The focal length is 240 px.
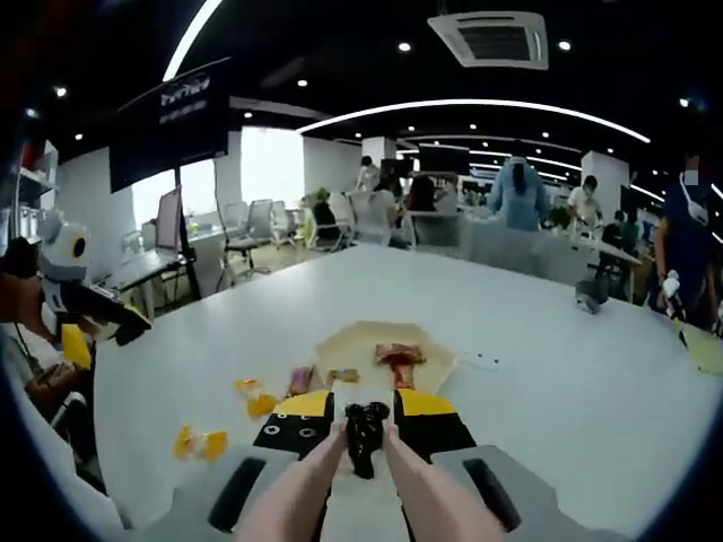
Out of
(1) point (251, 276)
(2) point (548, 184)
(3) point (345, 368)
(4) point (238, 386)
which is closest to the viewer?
(4) point (238, 386)

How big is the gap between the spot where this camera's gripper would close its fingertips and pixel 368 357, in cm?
26.3

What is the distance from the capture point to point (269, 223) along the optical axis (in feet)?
8.690

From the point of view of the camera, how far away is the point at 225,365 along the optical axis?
1.142 ft

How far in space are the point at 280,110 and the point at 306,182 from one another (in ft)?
6.832

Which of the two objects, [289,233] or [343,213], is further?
[289,233]

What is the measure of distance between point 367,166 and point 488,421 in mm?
4566

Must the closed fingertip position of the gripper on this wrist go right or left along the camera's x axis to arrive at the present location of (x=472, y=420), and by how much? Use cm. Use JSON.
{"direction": "right", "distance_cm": 13.1}

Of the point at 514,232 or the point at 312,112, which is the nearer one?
the point at 514,232

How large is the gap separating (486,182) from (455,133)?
1662 mm

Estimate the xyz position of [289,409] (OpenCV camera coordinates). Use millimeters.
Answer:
(-31, 53, 84)

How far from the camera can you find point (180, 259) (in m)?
0.613

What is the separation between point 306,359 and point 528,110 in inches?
196.48

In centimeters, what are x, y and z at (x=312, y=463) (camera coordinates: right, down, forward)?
(-1.5, 5.3, 5.3)

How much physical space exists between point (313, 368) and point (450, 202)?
1.564m

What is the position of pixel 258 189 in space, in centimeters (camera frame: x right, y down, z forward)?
(-233.0, -196.8, 454.2)

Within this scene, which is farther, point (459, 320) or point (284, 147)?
point (284, 147)

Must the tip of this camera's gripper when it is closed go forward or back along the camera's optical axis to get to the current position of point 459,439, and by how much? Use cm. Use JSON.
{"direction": "back", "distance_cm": 6.5}

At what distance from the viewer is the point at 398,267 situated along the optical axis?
2.774 feet

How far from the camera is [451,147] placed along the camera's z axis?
7.668 feet

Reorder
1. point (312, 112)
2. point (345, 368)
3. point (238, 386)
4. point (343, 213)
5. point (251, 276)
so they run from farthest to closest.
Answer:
point (312, 112)
point (343, 213)
point (251, 276)
point (345, 368)
point (238, 386)

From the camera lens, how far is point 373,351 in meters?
0.395

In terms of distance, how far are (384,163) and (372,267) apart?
3.527 meters

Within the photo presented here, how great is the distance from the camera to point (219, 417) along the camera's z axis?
0.805 ft

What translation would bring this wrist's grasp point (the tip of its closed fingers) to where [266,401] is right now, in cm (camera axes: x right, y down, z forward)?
(-14.6, 10.9, 14.5)

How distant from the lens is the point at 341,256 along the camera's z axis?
97.0cm

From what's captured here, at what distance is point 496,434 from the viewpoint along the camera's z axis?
0.739 ft
